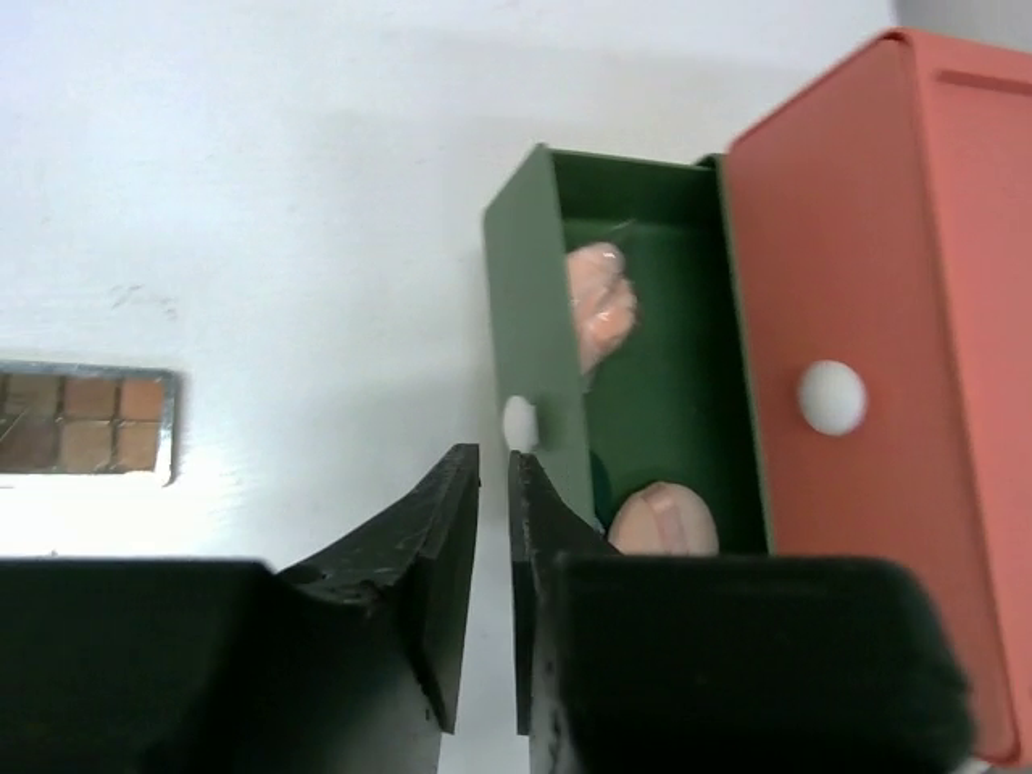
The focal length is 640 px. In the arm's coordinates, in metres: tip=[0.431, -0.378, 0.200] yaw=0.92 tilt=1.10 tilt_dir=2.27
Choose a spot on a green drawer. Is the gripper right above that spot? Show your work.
Green drawer: pixel (524, 307)
Spot straight below the gripper: (357, 482)
Error right in the image ~ 0.036 m
Error up in the image ~ 0.061 m
Image right, in the arm's axes = (cos(yaw), sin(yaw)) = (cos(0.92), sin(0.92)) = (0.606, 0.796)
Image up, in the arm's axes = (-sin(yaw), cos(yaw)) = (-0.796, 0.606)
Move = error right * image right + error up * image up = 0.036 * (0.606, 0.796) + 0.061 * (-0.796, 0.606) = (-0.027, 0.066) m
New position = tip + move = (0.431, -0.378) + (-0.027, 0.066) = (0.404, -0.312) m
Distance to move = sqrt((-0.027)**2 + 0.066**2) = 0.071 m
Lined up (within 0.02 m)? 0.071 >= 0.02, so no
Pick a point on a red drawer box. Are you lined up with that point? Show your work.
Red drawer box: pixel (903, 242)
Spot straight below the gripper: (357, 482)
Error right in the image ~ 0.105 m
Error up in the image ~ 0.061 m
Image right, in the arm's axes = (cos(yaw), sin(yaw)) = (cos(0.92), sin(0.92)) = (0.606, 0.796)
Image up, in the arm's axes = (-sin(yaw), cos(yaw)) = (-0.796, 0.606)
Move = error right * image right + error up * image up = 0.105 * (0.606, 0.796) + 0.061 * (-0.796, 0.606) = (0.015, 0.121) m
New position = tip + move = (0.431, -0.378) + (0.015, 0.121) = (0.446, -0.257) m
Distance to move = sqrt(0.015**2 + 0.121**2) = 0.122 m
Lined up (within 0.02 m)? 0.122 >= 0.02, so no
